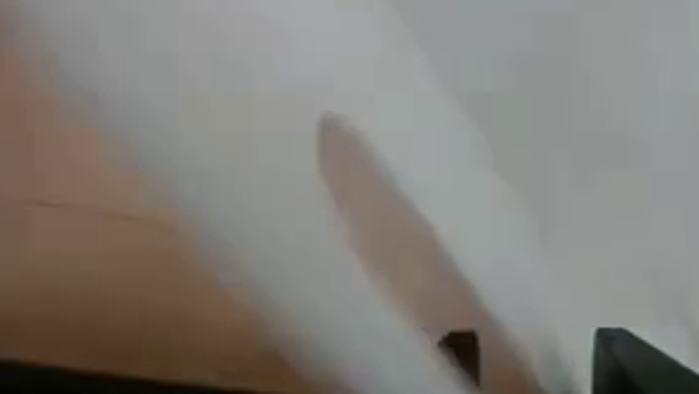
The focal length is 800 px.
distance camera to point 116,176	14.5 centimetres
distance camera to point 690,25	12.9 centimetres
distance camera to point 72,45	13.4 centimetres
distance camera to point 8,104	13.9 centimetres
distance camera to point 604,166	14.1 centimetres
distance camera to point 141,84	13.7 centimetres
